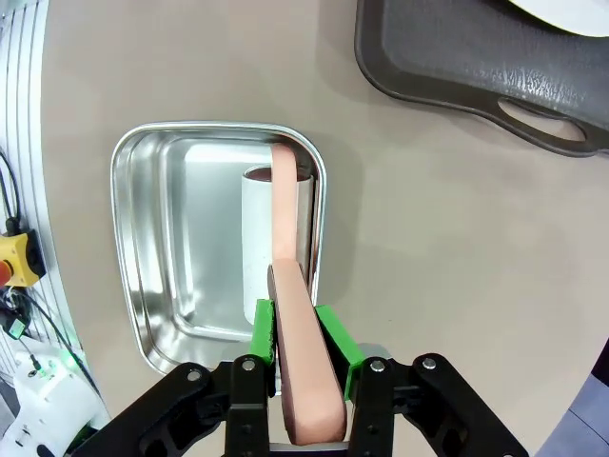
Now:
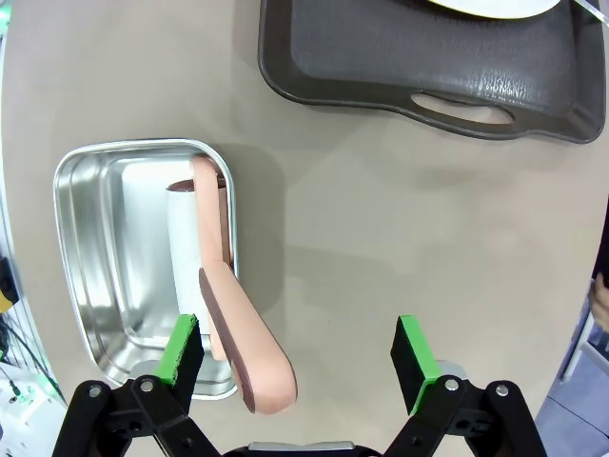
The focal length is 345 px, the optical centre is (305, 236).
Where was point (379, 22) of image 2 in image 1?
[469, 22]
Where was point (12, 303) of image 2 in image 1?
[39, 276]
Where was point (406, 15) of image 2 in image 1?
[495, 19]
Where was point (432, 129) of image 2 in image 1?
[511, 136]
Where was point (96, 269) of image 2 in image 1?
[150, 252]
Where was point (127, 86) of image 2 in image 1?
[196, 59]
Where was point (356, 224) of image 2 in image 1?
[430, 225]
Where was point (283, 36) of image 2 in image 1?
[374, 24]
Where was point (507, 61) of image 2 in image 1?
[582, 77]
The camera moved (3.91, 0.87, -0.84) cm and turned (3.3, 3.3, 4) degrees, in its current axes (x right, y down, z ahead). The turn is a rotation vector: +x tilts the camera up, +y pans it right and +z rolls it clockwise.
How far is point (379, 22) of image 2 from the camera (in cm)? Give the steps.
In image 1: (469, 22)
Lens distortion: too large to triangulate
Depth: about 20.7 cm
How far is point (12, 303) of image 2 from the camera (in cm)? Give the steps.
In image 1: (39, 276)
Lens distortion: too large to triangulate
Depth: about 40.9 cm
